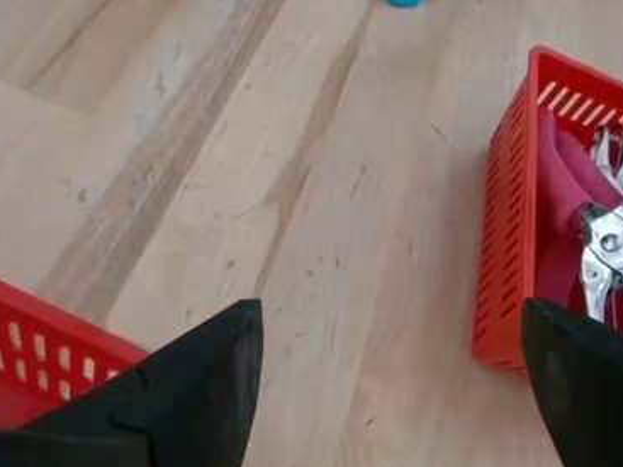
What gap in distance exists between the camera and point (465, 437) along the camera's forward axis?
214mm

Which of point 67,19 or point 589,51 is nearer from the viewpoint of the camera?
point 67,19

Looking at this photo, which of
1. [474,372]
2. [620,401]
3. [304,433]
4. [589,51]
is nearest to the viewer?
[620,401]

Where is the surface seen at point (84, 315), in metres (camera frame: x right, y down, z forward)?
(-0.079, 0.028, 0.195)

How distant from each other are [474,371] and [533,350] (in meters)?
0.137

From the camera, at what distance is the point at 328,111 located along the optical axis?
0.271 m

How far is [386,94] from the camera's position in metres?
0.287

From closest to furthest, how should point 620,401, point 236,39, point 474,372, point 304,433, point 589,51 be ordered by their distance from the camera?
point 620,401 → point 304,433 → point 474,372 → point 236,39 → point 589,51

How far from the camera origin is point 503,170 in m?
0.249

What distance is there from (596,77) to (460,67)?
0.083 m

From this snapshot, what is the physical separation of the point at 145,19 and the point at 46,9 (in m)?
0.042

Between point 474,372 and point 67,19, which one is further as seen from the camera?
point 67,19

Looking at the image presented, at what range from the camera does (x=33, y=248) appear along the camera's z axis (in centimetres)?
20.0

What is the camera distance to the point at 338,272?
231 millimetres

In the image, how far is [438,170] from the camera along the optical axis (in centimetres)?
27.4

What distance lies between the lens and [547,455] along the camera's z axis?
0.220m

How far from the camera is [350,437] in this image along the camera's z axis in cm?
20.1

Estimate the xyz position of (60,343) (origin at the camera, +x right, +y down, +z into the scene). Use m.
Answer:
(-0.064, 0.028, 0.143)

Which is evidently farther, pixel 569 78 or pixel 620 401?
pixel 569 78

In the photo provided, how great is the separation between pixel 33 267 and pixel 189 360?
145 mm

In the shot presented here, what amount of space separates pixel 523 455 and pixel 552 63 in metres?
0.174

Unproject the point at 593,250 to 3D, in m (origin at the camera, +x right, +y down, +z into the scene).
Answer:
(0.105, 0.006, 0.199)

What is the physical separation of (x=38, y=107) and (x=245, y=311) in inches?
6.87
